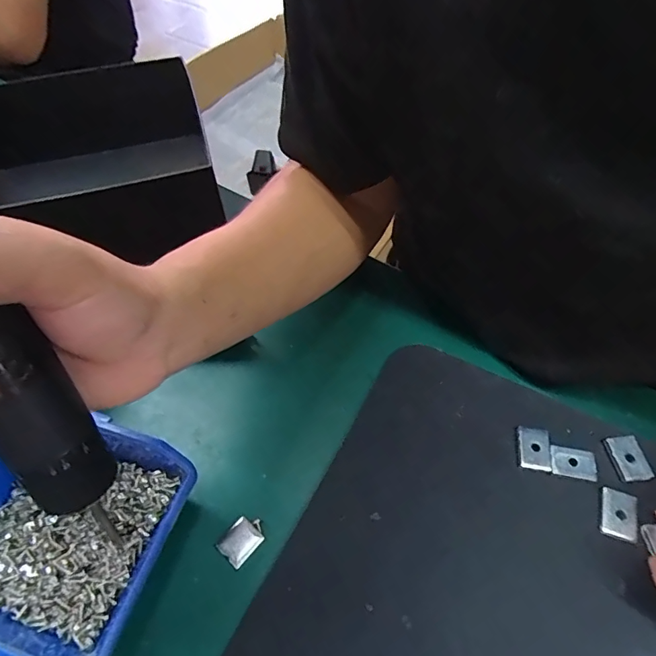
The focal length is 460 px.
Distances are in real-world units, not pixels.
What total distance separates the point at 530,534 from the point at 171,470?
0.223 m

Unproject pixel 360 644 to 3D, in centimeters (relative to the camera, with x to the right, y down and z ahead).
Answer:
(1.8, 17.4, 25.1)

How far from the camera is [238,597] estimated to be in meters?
0.262

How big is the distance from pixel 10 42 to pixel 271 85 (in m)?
0.508

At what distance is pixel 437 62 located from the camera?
0.206m

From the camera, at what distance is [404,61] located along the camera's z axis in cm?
21.6

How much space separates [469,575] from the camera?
0.269 metres

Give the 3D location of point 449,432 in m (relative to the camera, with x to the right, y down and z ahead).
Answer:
(0.086, 0.074, 0.321)

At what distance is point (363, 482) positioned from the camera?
11.89 inches

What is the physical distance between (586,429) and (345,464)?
170mm

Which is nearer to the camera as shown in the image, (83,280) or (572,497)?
(83,280)

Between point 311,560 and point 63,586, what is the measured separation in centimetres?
13.6

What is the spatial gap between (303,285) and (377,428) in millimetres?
115

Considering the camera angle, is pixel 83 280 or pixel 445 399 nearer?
pixel 83 280

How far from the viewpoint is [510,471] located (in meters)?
0.303

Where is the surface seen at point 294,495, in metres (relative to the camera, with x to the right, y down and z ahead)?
(-0.022, 0.109, 0.299)

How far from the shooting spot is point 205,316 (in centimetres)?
22.5

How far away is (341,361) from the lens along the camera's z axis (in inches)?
13.73

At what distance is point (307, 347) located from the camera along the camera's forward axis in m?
0.359

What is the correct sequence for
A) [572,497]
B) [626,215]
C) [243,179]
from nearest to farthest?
[626,215] < [572,497] < [243,179]

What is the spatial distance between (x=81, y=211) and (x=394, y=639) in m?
0.352

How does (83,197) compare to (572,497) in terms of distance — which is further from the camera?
(83,197)

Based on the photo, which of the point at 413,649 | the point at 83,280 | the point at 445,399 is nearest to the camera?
the point at 83,280
